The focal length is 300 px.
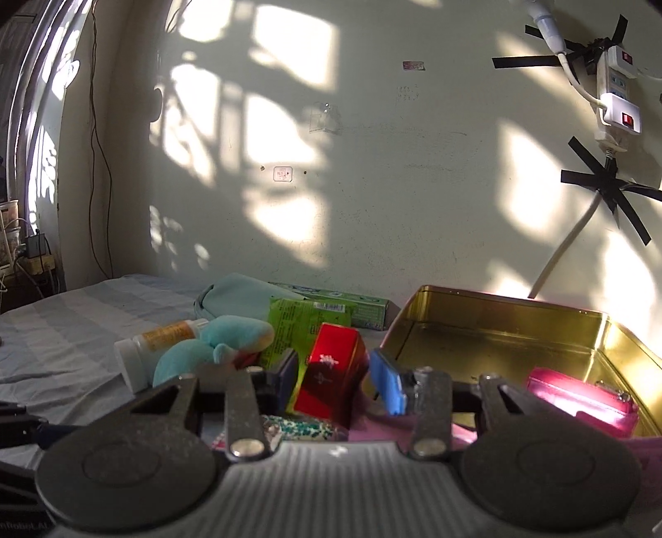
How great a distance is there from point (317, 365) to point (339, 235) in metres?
0.310

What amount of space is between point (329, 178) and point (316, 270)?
143 millimetres

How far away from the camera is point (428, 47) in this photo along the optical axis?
0.332 m

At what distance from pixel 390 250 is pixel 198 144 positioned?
40.1 centimetres

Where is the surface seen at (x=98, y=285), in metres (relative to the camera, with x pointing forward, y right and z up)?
(0.509, -0.512, -0.002)

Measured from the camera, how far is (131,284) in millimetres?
537

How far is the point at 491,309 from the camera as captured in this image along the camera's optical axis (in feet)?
1.309

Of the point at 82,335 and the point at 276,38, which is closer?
the point at 82,335

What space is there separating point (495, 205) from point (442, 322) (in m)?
0.183

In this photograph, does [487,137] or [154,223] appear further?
[154,223]

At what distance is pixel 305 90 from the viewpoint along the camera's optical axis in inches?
15.99

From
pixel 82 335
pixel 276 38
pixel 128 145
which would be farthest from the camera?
pixel 128 145

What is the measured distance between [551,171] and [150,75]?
80.5cm

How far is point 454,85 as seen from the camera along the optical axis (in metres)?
0.341

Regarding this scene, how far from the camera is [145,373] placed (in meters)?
0.228

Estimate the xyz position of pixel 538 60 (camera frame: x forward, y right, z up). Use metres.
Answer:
(0.283, 0.287, 0.324)

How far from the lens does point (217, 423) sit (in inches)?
7.80

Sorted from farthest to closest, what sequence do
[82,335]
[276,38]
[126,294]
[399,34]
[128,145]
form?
[128,145], [126,294], [276,38], [399,34], [82,335]

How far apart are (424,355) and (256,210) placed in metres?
0.343

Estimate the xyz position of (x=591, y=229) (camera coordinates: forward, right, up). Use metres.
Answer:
(0.327, 0.361, 0.079)

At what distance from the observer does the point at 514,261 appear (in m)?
0.381

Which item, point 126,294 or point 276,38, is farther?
point 126,294

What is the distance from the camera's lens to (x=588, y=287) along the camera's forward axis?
0.347m
